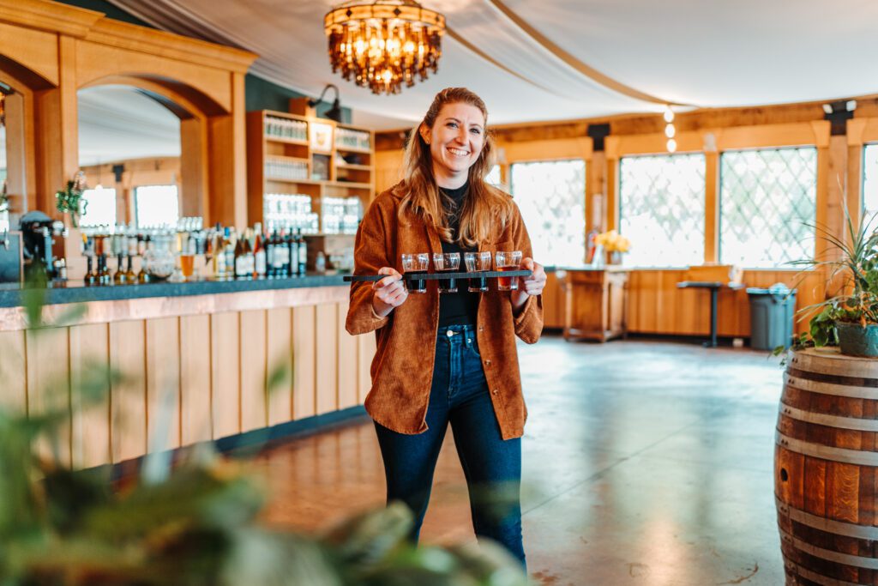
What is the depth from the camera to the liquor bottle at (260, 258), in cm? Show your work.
Opposite edges: (258, 233), (260, 278)
Actual size across the view ≈ 29.5 cm
Apparent size = √((260 - 258)² + (278 - 233)²) = 45 px
Focal length ≈ 840 px
Depth = focal length · actual size / apparent size = 840 · 29.5 / 45 = 550.7 cm
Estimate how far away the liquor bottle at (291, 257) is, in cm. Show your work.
Opposite edges: (291, 232), (293, 276)
Actual size across the view ≈ 30.2 cm
Apparent size = √((293 - 291)² + (276 - 232)²) = 44 px
Depth = focal length · actual size / apparent size = 840 · 30.2 / 44 = 576.5 cm
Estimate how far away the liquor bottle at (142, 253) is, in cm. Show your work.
Opposite edges: (144, 235), (143, 283)
Actual size across the view ≈ 27.6 cm
Apparent size = √((144 - 143)² + (283 - 235)²) = 48 px
Depth = focal length · actual size / apparent size = 840 · 27.6 / 48 = 483.0 cm
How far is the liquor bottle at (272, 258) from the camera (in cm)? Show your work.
Opposite edges: (271, 234), (272, 277)
Actual size across the view ≈ 29.3 cm
Apparent size = √((272 - 271)² + (277 - 234)²) = 43 px
Depth = focal length · actual size / apparent size = 840 · 29.3 / 43 = 572.4 cm
